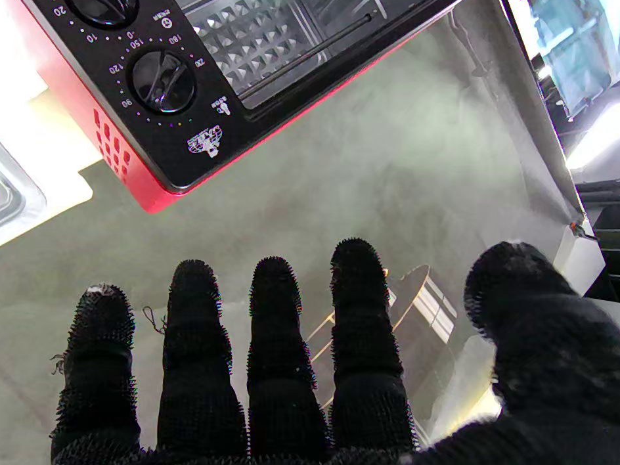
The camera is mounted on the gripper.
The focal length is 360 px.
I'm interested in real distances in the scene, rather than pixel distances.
Report the point-to-point distance between pixel (407,56) and pixel (431,65).
The distance from pixel (407,56) to pixel (431,65) is 95 millimetres.
Need the farther of pixel (407,56) and pixel (349,25) from the camera.
Depth comparison of pixel (407,56) and pixel (349,25): the farther is pixel (407,56).
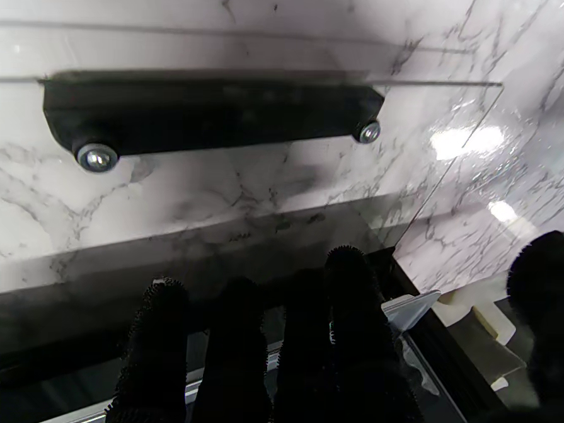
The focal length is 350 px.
Report the point-to-point distance between pixel (393,268) and pixel (354,126).
The distance from pixel (393,268) to pixel (354,126) is 144 millimetres.
Need the farther of pixel (73,339) and pixel (297,217) from the camera.
Depth comparison of pixel (73,339) and pixel (297,217): the farther is pixel (297,217).
